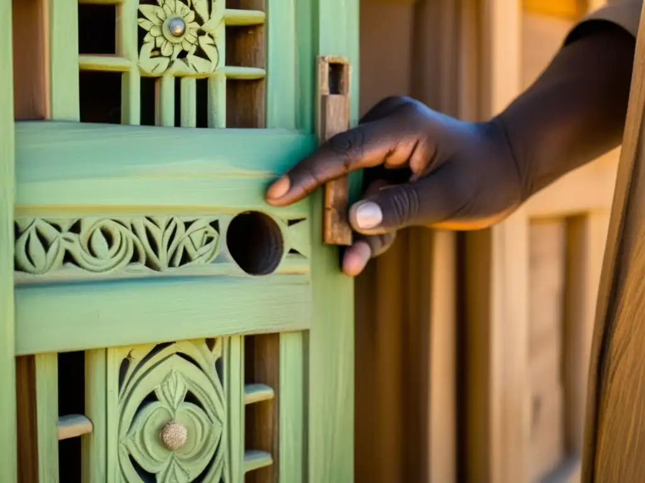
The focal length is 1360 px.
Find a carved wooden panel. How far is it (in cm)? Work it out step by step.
Pixel: (157, 245)
Edge pixels: (17, 250), (306, 240)
Apparent span = √((306 - 17)² + (250 - 240)²) = 289 px
Actual span ≈ 19.2 cm
Distance = focal length · actual span / apparent span = 1360 · 19.2 / 289 = 90.4 cm
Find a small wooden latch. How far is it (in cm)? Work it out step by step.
Pixel: (326, 130)
Edge pixels: (332, 56), (338, 243)
Apparent span = √((338 - 332)² + (243 - 56)²) = 187 px
Actual span ≈ 13.5 cm
Distance = focal length · actual span / apparent span = 1360 · 13.5 / 187 = 98.2 cm
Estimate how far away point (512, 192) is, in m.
1.064
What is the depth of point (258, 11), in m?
0.969
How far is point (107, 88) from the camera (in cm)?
103.4
